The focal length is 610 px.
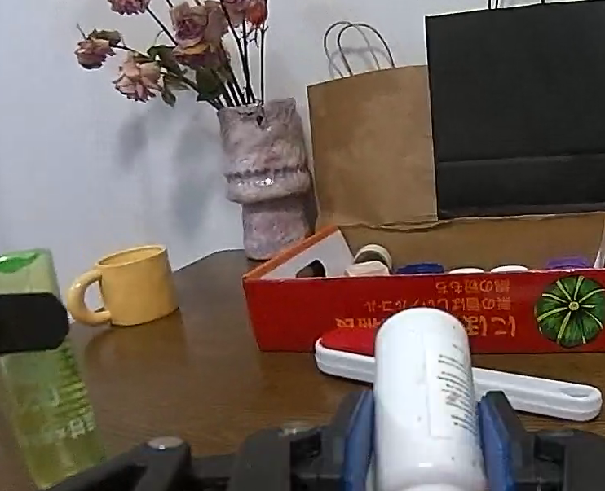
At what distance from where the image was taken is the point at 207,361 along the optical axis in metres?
0.570

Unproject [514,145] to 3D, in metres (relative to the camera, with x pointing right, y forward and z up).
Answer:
(0.268, 0.740, 0.131)

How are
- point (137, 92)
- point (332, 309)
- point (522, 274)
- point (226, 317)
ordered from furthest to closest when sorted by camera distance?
1. point (137, 92)
2. point (226, 317)
3. point (332, 309)
4. point (522, 274)

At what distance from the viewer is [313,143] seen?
0.956 meters

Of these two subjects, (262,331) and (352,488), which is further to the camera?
(262,331)

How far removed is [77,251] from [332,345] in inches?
39.37

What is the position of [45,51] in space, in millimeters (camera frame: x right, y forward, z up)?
(-597, 1239, 429)

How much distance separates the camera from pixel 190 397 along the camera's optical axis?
49.5cm

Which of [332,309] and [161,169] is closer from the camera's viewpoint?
[332,309]

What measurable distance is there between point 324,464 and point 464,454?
3.8 cm

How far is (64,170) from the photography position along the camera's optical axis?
1286 millimetres

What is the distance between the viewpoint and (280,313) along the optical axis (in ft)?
1.798

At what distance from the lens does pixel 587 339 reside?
0.435m

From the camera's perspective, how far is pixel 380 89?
33.92 inches

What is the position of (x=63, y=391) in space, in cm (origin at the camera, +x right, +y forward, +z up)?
(-8.6, 19.9, -5.0)

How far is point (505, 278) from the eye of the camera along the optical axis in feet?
1.479

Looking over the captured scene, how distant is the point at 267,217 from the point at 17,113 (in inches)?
31.30

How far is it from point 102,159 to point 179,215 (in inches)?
9.08

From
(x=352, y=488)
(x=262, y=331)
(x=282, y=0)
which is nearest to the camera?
(x=352, y=488)

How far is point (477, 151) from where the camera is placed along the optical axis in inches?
30.17

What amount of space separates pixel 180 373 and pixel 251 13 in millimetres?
455

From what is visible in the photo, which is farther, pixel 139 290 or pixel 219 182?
pixel 219 182

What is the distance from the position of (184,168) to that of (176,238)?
14.3 centimetres
